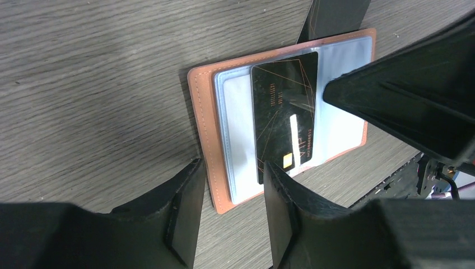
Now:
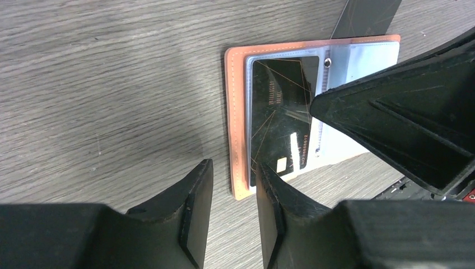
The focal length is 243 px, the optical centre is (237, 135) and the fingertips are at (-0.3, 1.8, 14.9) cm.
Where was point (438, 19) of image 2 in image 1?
[412, 18]
